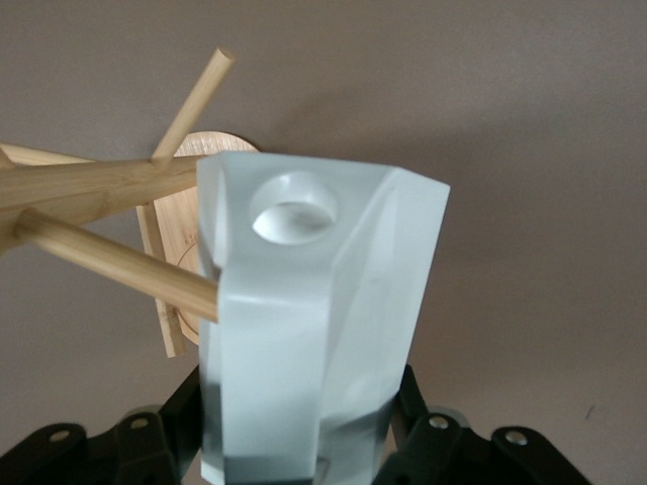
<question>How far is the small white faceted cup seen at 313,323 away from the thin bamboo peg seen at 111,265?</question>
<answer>5.7 cm.</answer>
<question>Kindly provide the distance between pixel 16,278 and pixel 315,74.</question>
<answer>34.4 cm.</answer>
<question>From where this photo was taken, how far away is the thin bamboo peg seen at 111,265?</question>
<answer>10.1 cm.</answer>
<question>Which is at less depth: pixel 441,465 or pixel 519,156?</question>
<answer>Pixel 441,465.</answer>
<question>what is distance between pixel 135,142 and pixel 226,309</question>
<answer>32.7 cm.</answer>
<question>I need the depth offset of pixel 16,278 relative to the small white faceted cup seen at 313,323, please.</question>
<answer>29.2 cm.</answer>
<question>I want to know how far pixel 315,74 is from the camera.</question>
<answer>34.4 cm.</answer>
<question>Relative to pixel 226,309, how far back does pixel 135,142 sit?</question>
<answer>26.9 cm.</answer>
